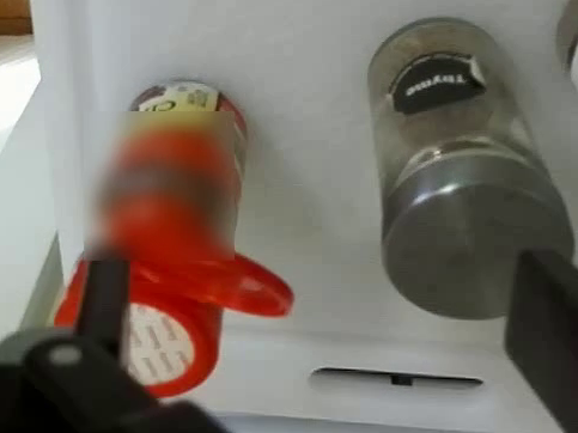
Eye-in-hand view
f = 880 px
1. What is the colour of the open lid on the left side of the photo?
The open lid is red.
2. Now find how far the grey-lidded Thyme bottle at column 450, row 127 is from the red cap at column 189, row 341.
roughly 3.4 inches
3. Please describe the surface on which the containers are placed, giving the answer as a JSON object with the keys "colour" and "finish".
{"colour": "white", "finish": "smooth"}
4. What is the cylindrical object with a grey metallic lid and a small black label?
A jar of thyme
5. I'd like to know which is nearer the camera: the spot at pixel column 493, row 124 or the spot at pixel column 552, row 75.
The spot at pixel column 493, row 124 is closer.
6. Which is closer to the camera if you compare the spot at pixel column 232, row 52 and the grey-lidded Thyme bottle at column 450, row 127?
The closer one is the grey-lidded Thyme bottle at column 450, row 127.
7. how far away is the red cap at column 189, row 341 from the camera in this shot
Estimated at 8.9 inches.
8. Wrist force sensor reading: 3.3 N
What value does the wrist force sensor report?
3.3 N
